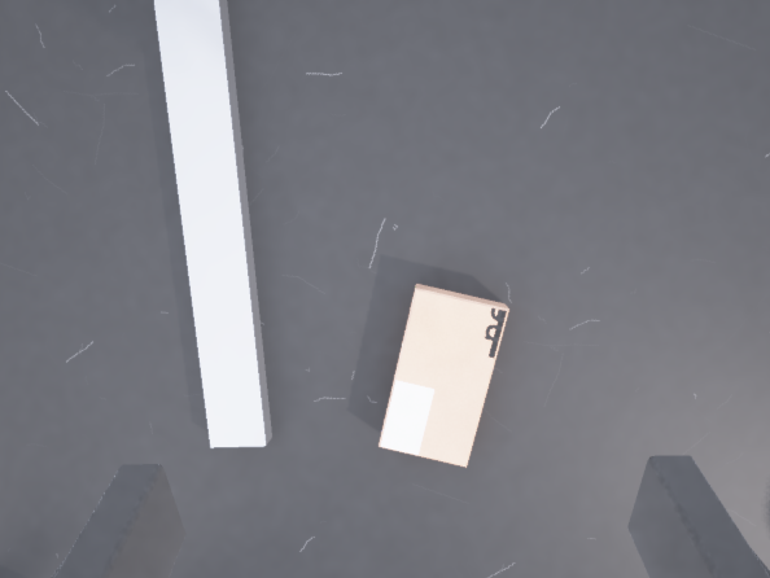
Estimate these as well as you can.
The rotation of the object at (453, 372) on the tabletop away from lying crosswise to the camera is 78°.
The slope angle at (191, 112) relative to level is 0°.
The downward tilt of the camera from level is 80°.
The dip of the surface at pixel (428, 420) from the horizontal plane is 0°.
